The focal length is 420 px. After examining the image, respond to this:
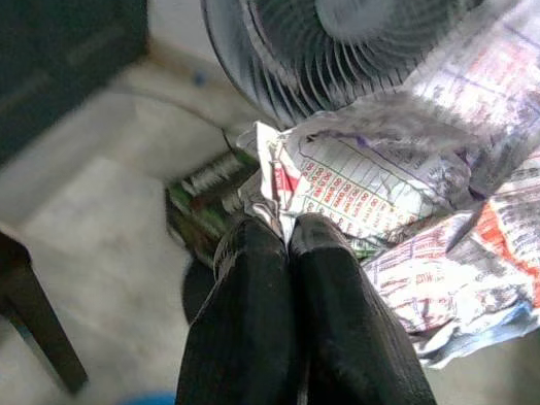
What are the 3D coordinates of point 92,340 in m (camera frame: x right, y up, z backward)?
(-0.344, -0.268, -0.789)

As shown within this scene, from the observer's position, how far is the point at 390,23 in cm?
35.4

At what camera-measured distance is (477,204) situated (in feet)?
0.388

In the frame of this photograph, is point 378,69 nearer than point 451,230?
No

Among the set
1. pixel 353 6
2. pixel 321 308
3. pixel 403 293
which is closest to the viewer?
pixel 321 308

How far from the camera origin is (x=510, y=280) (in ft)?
0.363

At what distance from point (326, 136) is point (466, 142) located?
4.1cm

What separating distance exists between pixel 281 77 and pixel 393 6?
0.111 metres

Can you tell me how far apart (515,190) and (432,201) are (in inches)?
0.85

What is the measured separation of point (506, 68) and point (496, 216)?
0.135 ft

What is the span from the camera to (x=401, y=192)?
11.9 cm

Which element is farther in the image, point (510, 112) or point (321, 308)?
point (510, 112)

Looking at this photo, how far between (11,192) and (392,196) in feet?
3.366

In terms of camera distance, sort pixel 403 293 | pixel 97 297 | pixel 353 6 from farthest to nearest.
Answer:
pixel 97 297 > pixel 353 6 > pixel 403 293

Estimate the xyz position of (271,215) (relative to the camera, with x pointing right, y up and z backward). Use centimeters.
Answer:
(0.0, -0.3, -9.1)

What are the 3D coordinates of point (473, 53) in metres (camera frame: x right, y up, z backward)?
(0.055, 0.041, -0.117)

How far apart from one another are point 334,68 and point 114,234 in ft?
2.278

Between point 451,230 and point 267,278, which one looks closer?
point 267,278

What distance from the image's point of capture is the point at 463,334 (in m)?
0.106

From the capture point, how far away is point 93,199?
3.154 ft

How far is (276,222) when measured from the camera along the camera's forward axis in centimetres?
9.0

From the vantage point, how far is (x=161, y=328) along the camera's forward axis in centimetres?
82.2

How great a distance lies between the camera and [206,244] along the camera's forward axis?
0.851 m
